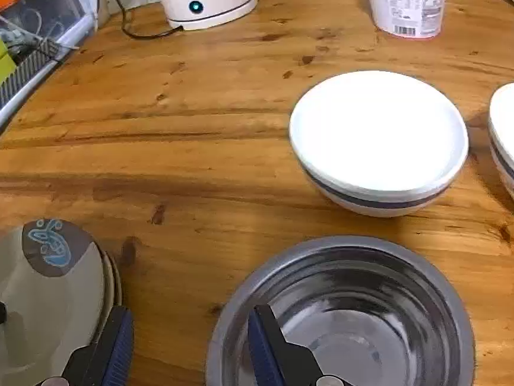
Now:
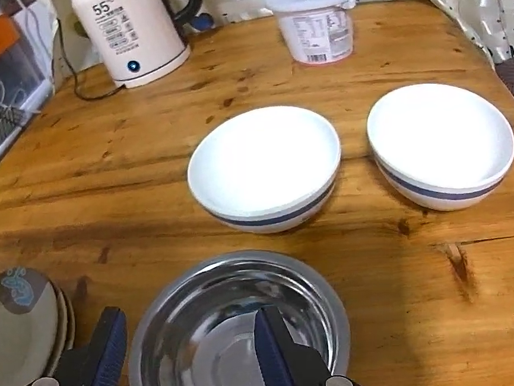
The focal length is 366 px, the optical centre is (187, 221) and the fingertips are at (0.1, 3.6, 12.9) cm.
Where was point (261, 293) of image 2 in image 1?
[368, 288]
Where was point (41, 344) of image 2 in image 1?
[81, 320]
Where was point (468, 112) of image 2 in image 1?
out of view
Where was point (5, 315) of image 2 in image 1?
[32, 276]
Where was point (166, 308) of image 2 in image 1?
[259, 291]
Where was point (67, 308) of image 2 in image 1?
[114, 276]
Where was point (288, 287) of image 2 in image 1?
[405, 286]
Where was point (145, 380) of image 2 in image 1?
[225, 375]
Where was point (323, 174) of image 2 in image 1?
[443, 160]
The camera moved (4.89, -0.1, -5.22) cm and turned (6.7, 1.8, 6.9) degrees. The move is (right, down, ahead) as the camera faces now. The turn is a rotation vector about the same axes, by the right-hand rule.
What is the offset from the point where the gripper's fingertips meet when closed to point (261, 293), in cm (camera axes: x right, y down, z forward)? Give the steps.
In image 1: (368, 288)
Lens distortion: too large to triangulate
Depth ~ 22.6 cm
Right of the camera ~ 4.7 cm
Down from the camera ~ 4.6 cm
Offset = (right, down, depth) - fingertips = (4.7, 4.6, 22.6) - (0.1, 3.6, 12.9) = (4.6, 1.0, 9.7) cm
Is that point where the fingertips would close? no
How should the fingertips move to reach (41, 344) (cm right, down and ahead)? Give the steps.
In image 1: (81, 320)
Lens distortion: too large to triangulate
Depth ~ 26.0 cm
Right of the camera ~ -11.5 cm
Down from the camera ~ 9.7 cm
Offset = (right, down, depth) - fingertips = (-11.5, 9.7, 26.0) - (0.1, 3.6, 12.9) = (-11.6, 6.1, 13.1) cm
Is that point where the fingertips would close? no
